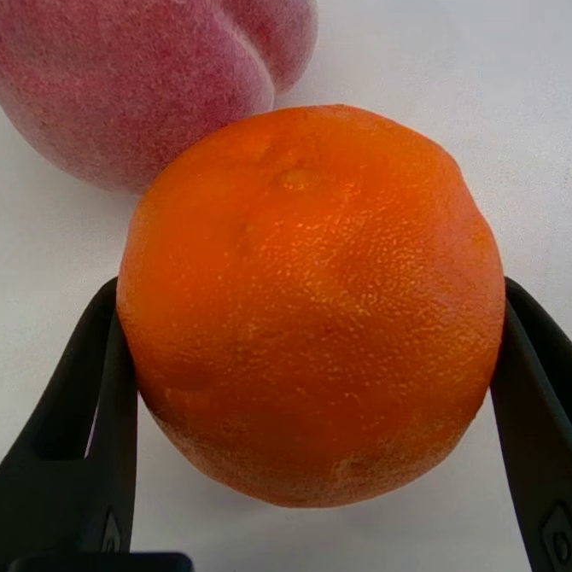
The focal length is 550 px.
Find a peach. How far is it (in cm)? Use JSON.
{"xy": [137, 77], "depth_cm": 9.6}
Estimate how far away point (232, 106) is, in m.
0.11
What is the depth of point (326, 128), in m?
0.09
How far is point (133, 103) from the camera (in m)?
0.10
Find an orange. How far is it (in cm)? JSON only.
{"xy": [310, 306], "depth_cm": 7.8}
